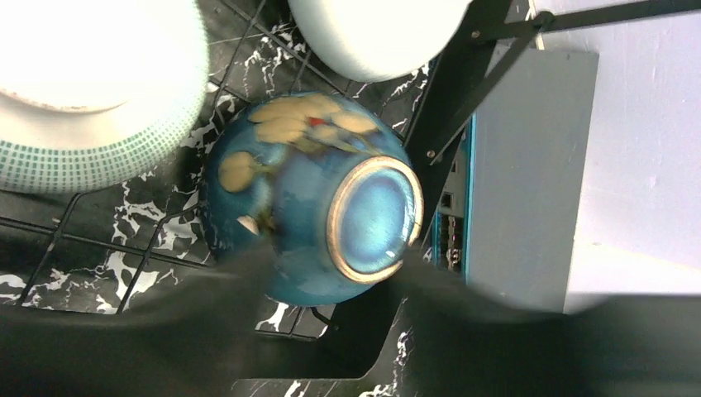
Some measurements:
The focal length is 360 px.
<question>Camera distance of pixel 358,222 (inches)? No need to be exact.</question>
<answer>5</answer>
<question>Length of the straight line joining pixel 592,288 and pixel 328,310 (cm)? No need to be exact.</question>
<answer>55</answer>
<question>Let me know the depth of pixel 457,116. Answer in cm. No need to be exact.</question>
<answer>24</answer>
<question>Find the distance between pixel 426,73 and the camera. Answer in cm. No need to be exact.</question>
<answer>31</answer>
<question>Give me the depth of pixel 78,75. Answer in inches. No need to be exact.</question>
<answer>4</answer>
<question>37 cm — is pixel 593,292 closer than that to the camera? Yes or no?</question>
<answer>no</answer>
